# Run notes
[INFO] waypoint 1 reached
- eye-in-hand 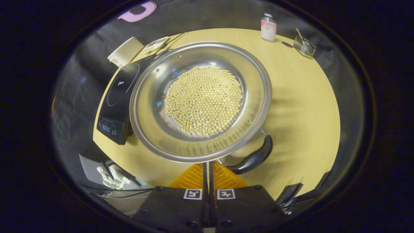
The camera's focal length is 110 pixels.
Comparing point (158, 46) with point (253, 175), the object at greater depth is point (158, 46).
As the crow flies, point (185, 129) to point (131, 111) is 13.9 cm.
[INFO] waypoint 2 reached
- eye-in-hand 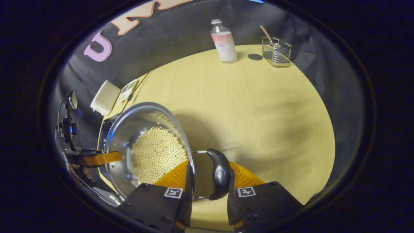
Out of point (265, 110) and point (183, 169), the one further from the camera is point (265, 110).
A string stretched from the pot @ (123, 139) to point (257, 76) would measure 45.1 cm.
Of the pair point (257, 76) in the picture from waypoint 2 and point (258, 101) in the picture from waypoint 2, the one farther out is point (257, 76) in the picture from waypoint 2.
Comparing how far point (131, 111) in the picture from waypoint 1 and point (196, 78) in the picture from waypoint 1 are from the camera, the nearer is point (131, 111) in the picture from waypoint 1.
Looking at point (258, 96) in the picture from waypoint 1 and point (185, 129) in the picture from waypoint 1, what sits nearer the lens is point (258, 96) in the picture from waypoint 1.
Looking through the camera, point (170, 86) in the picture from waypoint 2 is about 35.4 cm away.
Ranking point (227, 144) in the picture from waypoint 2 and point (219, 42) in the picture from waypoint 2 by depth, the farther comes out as point (219, 42) in the picture from waypoint 2.
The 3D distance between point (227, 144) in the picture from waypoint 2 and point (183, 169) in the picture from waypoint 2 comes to 11.0 cm.
